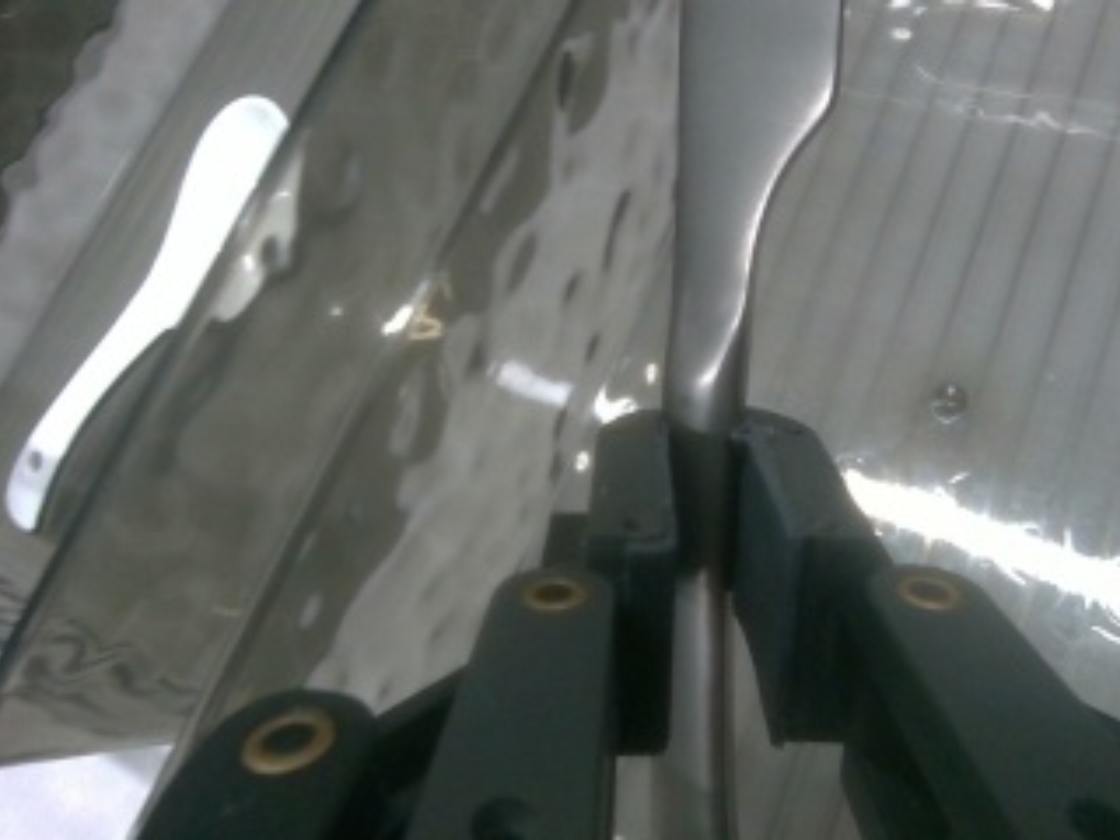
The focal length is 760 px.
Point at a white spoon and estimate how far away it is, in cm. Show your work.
Location: (155, 316)
Endpoints: (20, 527), (265, 99)
Apparent size = √((265 - 20)² + (527 - 99)²) = 493 px
Physical size ≈ 13.4 cm
Distance from the camera = focal length · physical size / apparent size = 760 · 13.4 / 493 = 20.7 cm
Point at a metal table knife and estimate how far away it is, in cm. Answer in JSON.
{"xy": [750, 106], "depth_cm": 8.3}
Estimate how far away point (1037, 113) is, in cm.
17.8
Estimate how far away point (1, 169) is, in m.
0.254
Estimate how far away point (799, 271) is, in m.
0.181
